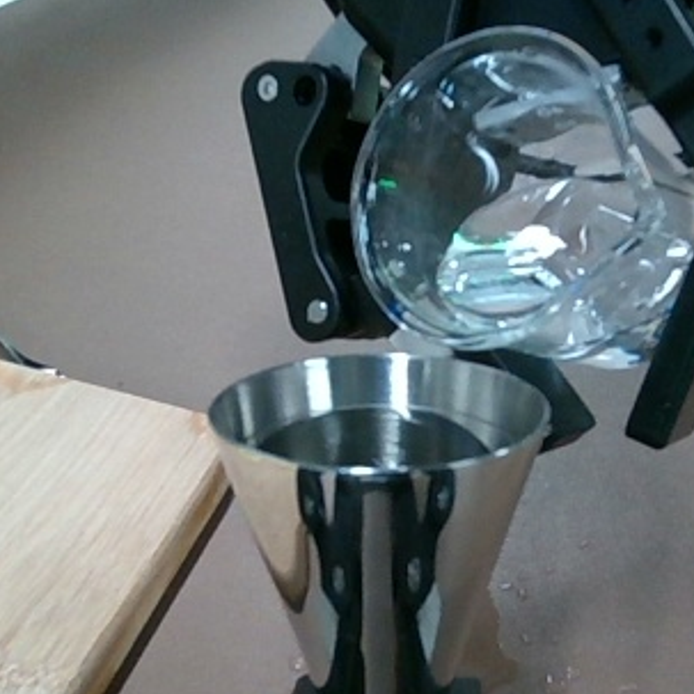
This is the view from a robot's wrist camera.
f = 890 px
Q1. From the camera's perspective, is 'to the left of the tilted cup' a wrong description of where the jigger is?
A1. No.

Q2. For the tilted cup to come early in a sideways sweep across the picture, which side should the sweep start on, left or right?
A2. Right.

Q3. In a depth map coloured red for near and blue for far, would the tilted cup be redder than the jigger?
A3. No.

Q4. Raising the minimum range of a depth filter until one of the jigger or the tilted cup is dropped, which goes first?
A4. The jigger.

